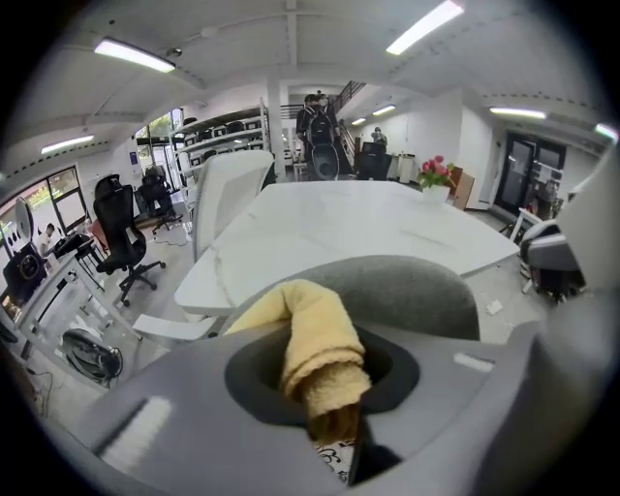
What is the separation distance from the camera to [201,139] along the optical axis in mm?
1976

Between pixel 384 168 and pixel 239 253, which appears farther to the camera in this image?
pixel 384 168

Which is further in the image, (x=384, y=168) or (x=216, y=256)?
(x=384, y=168)

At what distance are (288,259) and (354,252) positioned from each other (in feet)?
0.296

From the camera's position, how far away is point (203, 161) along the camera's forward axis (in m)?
2.256

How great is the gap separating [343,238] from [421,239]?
141 millimetres

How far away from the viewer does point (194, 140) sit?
6.466 ft

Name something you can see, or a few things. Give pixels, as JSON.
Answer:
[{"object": "yellow cloth", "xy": [314, 339]}]

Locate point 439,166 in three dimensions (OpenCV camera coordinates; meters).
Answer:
(0.373, -0.238, 0.324)

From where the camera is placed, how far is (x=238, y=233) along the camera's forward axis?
256mm

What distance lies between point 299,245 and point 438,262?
20.4 centimetres

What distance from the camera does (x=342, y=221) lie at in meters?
0.286

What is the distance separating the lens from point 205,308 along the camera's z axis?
12.3cm

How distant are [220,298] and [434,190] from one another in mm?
580

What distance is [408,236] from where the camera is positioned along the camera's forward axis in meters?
0.230

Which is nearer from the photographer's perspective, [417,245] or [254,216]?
[417,245]

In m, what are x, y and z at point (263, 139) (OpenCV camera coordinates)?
(-0.871, -1.820, 2.110)

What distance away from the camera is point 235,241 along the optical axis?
231mm
